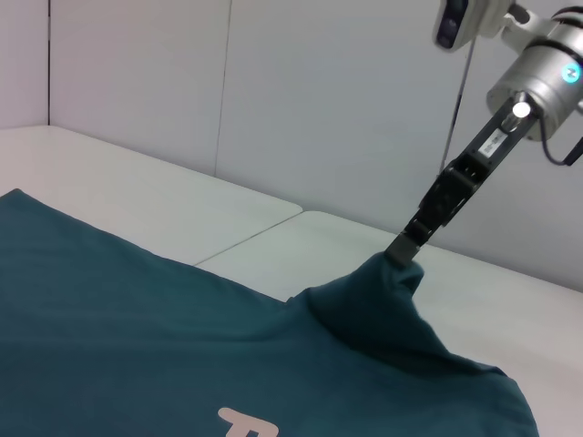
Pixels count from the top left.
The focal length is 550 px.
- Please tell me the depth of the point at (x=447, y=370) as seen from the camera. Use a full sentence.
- The point at (x=447, y=370) sits 19.0 in from the camera.
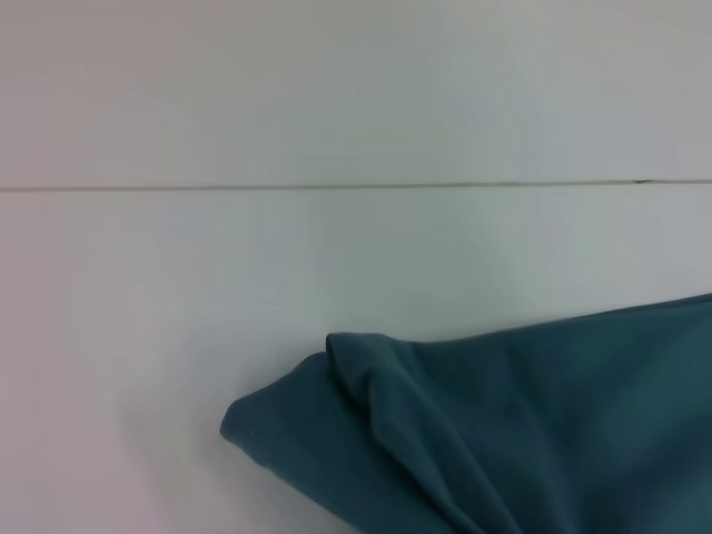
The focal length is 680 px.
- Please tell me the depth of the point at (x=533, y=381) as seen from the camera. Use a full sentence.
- The point at (x=533, y=381) sits 12.5 in from the camera.
